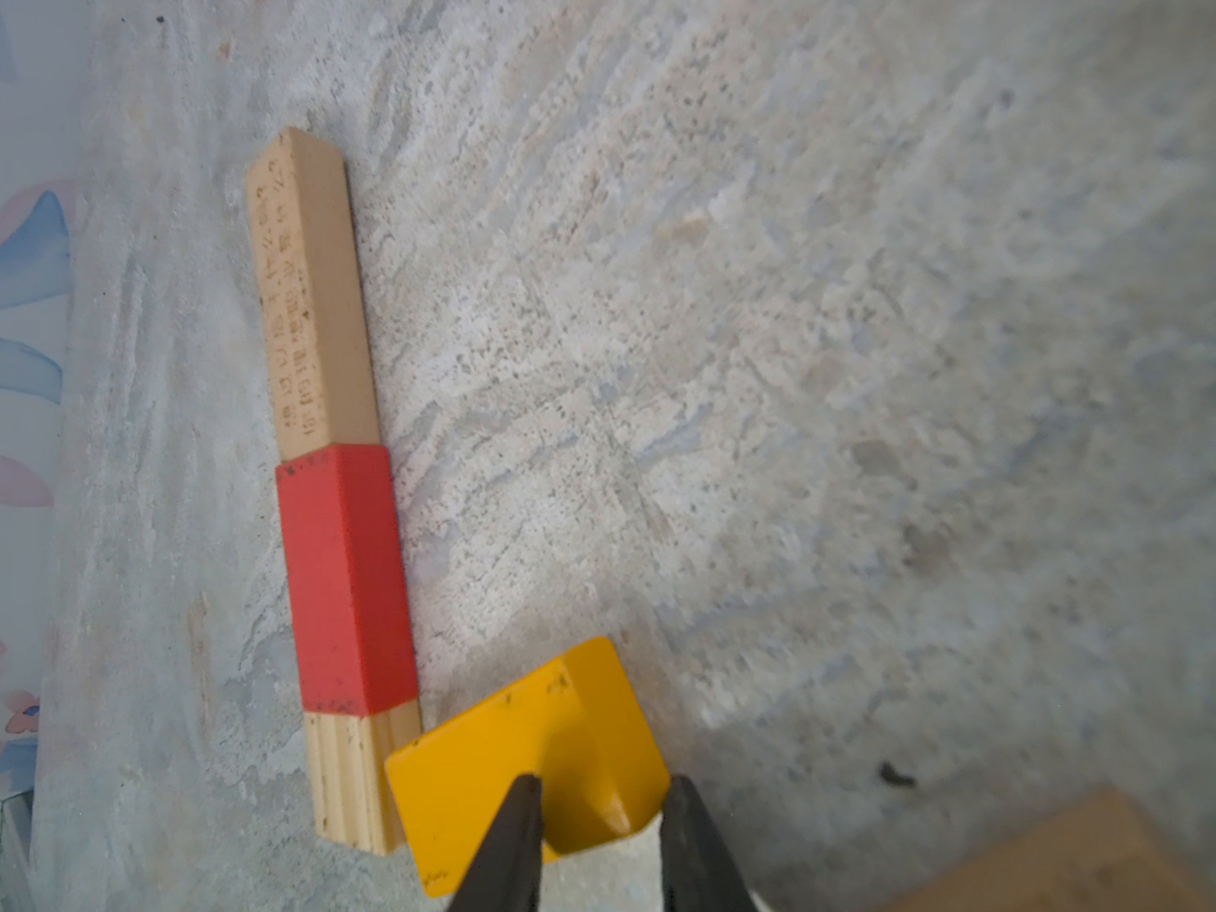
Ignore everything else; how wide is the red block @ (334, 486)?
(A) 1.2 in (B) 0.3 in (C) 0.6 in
(A)
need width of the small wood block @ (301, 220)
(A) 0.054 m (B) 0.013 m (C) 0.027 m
(C)
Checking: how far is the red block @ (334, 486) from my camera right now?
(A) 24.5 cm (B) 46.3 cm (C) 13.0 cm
(C)
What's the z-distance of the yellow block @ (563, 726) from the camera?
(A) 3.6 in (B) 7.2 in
(A)
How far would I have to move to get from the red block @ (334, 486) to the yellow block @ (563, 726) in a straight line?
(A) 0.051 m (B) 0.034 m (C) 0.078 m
(C)
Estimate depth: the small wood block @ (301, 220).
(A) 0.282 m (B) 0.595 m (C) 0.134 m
(C)
